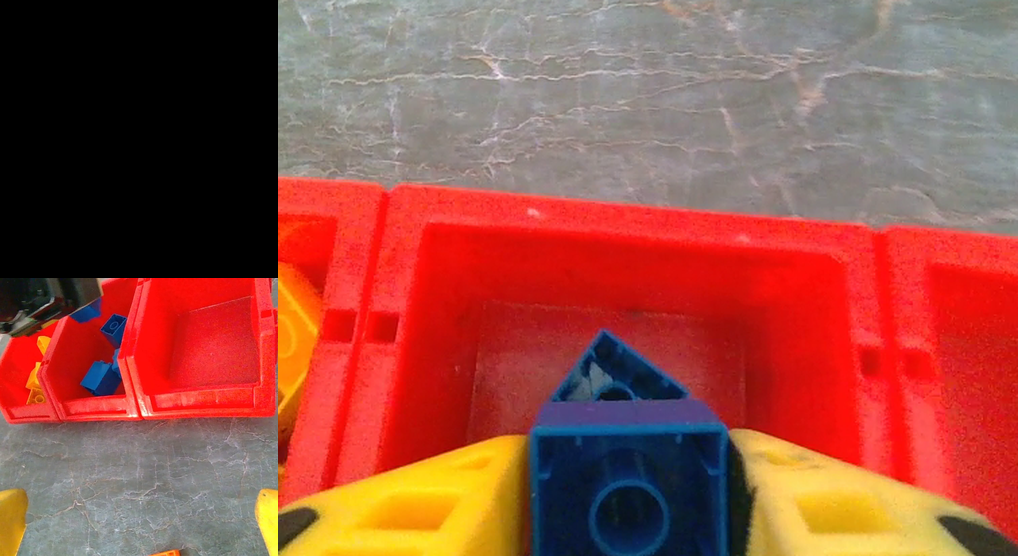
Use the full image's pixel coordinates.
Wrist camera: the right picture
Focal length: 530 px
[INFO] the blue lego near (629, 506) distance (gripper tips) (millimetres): 8
